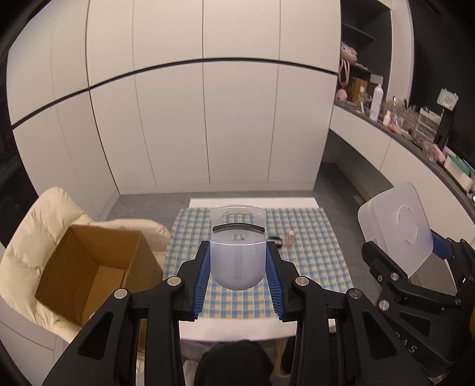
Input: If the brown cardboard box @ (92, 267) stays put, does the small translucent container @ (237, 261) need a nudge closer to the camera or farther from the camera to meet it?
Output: farther
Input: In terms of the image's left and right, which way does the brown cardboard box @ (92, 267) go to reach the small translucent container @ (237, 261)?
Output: right
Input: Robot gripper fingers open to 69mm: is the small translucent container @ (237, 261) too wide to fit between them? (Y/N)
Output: N
